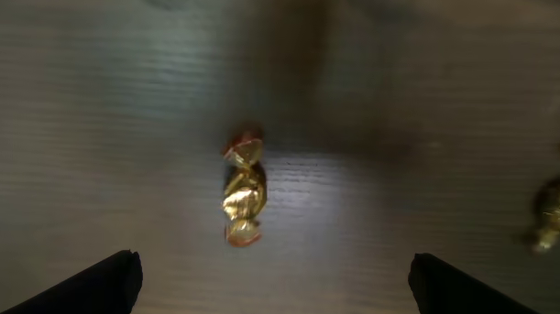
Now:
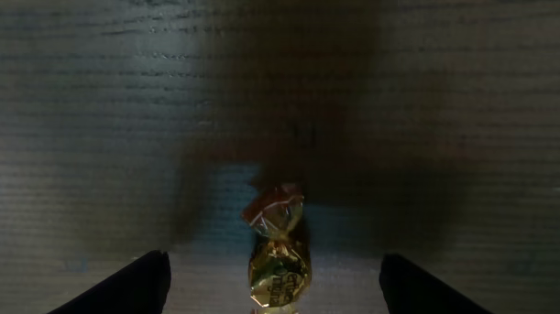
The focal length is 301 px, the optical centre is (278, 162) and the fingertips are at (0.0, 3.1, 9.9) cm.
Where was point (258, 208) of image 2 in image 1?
[230, 146]
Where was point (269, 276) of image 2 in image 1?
[237, 192]
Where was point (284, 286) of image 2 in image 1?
[247, 201]
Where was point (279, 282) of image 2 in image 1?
[243, 198]
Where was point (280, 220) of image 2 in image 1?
[245, 155]
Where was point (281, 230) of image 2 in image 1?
[246, 163]
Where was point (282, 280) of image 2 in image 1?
[245, 197]
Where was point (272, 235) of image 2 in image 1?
[239, 165]
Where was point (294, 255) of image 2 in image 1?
[253, 180]
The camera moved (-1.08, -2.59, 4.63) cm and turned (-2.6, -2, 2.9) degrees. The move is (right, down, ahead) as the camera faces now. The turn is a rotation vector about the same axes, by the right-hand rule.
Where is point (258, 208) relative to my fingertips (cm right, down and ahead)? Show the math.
Match in image 1: (230, 146)
Lens distortion: small
Corrected for the turn = (230, 146) rotated by (2.6, 2, -2.9) degrees = (239, 135)
Disparity in y = 135 − 208 = -73 px
Pixels from centre = 135 − 162 = -27 px
Depth = (focal length × move down − pixels from centre × move ahead) ÷ disparity = (301 × (-2.59) − (-27) × 4.63) ÷ (-73) = (-779.59 − (-125.01)) ÷ (-73) = -654.58 ÷ (-73) = 9.0 cm
Right of the camera = (x − centre x) × depth ÷ focal length = (258 − 278) × 9.0 ÷ 301 = -0.6 cm
Down from the camera = (y − centre y) × depth ÷ focal length = (208 − 162) × 9.0 ÷ 301 = 1.4 cm
From the fingertips = (right, down, depth) − fingertips = (-0.6, 1.4, 9.0) − (0.0, 3.1, 9.9) = (-0.6, -1.7, -0.9) cm
Between the fingers? no
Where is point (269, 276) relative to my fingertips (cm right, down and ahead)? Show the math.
Match in image 1: (237, 192)
Lens distortion: small
Corrected for the turn = (237, 192) rotated by (2.6, 2, -2.9) degrees = (249, 180)
Disparity in y = 180 − 276 = -96 px
Pixels from centre = 180 − 162 = 18 px
Depth = (focal length × move down − pixels from centre × move ahead) ÷ disparity = (301 × (-2.59) − 18 × 4.63) ÷ (-96) = (-779.59 − 83.34) ÷ (-96) = -862.93 ÷ (-96) = 9.0 cm
Right of the camera = (x − centre x) × depth ÷ focal length = (269 − 278) × 9.0 ÷ 301 = -0.3 cm
Down from the camera = (y − centre y) × depth ÷ focal length = (276 − 162) × 9.0 ÷ 301 = 3.4 cm
From the fingertips = (right, down, depth) − fingertips = (-0.3, 3.4, 9.0) − (0.0, 3.1, 9.9) = (-0.3, 0.3, -0.9) cm
Between the fingers? yes
